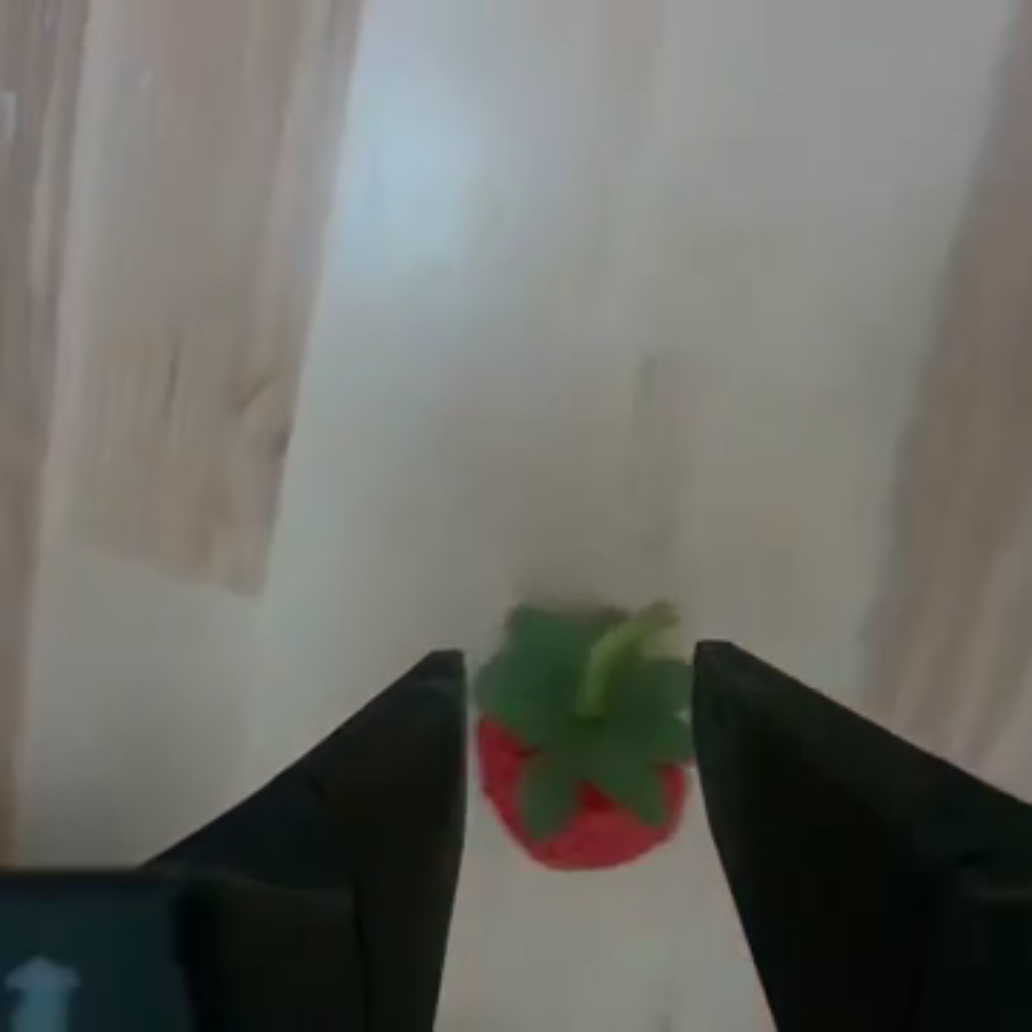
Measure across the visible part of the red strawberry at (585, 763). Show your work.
Real span ~ 4.1 cm
Opposite edges: (582, 605), (587, 868)
Span in the image = sqrt((587 - 582)**2 + (868 - 605)**2) = 263 px
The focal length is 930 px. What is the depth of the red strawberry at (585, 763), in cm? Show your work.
Distance = focal length * real span / span in the image = 930 * 4.1 / 263 = 14.5 cm
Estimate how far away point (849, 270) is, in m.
0.134
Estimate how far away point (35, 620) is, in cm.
17.3
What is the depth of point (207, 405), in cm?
15.6
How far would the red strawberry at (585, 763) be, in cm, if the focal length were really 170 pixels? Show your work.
Distance = focal length * real span / span in the image = 170 * 4.1 / 263 = 2.7 cm
